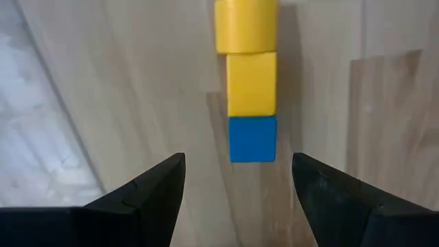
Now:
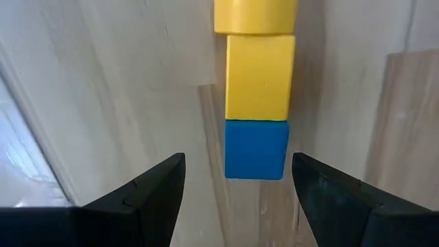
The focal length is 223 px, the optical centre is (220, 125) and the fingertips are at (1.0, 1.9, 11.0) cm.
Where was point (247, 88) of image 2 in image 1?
[244, 92]
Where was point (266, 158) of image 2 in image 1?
[261, 145]
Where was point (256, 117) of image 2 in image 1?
[251, 114]
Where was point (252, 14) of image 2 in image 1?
[244, 38]
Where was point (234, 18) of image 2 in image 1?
[231, 42]
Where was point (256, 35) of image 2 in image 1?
[248, 53]
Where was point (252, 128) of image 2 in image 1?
[249, 122]
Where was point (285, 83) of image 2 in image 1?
[271, 88]
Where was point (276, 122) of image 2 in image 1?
[267, 117]
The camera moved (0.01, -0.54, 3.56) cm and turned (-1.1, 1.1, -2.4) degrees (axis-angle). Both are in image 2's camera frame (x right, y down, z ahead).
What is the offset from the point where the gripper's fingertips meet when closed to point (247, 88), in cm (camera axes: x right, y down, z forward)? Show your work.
Same point in image 1: (244, 92)
Lens distortion: small
Corrected for the turn = (244, 92) rotated by (1.1, -1.1, 2.4) degrees = (241, 89)
Parallax in x = 241 − 247 = -6 px, too small to triangulate
Depth ≈ 10.4 cm
Right of the camera = (x − centre x) × depth / focal length = (247 − 220) × 10.4 / 223 = 1.3 cm
Down from the camera = (y − centre y) × depth / focal length = (88 − 125) × 10.4 / 223 = -1.7 cm
Offset = (right, down, depth) − fingertips = (1.3, -1.7, 10.4) − (1.0, 1.9, 11.0) = (0.3, -3.6, -0.6) cm
Between the fingers? no
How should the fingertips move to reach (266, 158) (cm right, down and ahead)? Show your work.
Same point in image 1: (261, 145)
Lens distortion: small
Corrected for the turn = (261, 145) rotated by (1.1, -1.1, 2.4) degrees = (256, 142)
Parallax in y = 142 − 158 = -16 px
Pixels from centre = 142 − 125 = 17 px
Depth = (focal length × move down − pixels from centre × move ahead) / parallax = (223 × (-0.54) − 17 × 3.56) / (-16) = (-120.42 − 60.52) / (-16) = -180.94 / (-16) = 11.3 cm
Right of the camera = (x − centre x) × depth / focal length = (266 − 220) × 11.3 / 223 = 2.3 cm
Down from the camera = (y − centre y) × depth / focal length = (158 − 125) × 11.3 / 223 = 1.7 cm
Offset = (right, down, depth) − fingertips = (2.3, 1.7, 11.3) − (1.0, 1.9, 11.0) = (1.3, -0.2, 0.3) cm
Between the fingers? yes
